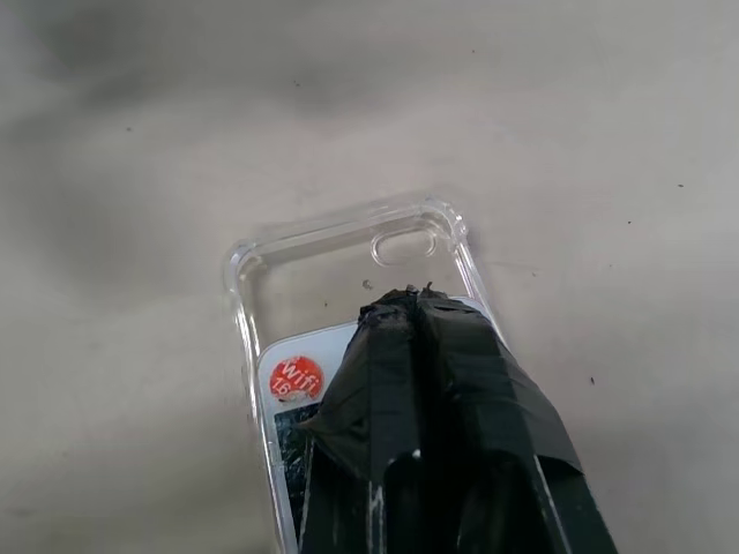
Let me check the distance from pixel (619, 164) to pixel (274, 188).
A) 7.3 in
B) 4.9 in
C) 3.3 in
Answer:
C) 3.3 in
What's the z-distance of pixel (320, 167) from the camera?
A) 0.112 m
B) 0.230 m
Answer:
A) 0.112 m
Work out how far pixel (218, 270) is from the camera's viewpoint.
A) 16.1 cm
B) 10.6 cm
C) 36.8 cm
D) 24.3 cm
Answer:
B) 10.6 cm
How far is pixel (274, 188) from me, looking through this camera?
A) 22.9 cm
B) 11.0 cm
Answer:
B) 11.0 cm
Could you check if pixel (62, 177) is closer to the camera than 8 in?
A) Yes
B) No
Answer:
A) Yes
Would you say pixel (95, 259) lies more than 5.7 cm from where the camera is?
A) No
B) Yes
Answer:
B) Yes
